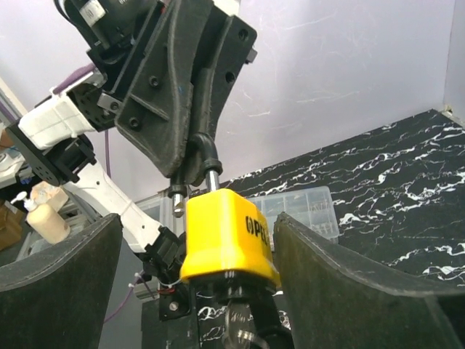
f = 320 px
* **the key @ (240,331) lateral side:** Right
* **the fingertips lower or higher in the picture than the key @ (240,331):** Higher
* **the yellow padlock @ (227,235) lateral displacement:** Right by 0.017 m
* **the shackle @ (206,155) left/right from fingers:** Right by 0.011 m
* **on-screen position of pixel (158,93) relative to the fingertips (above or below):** Above
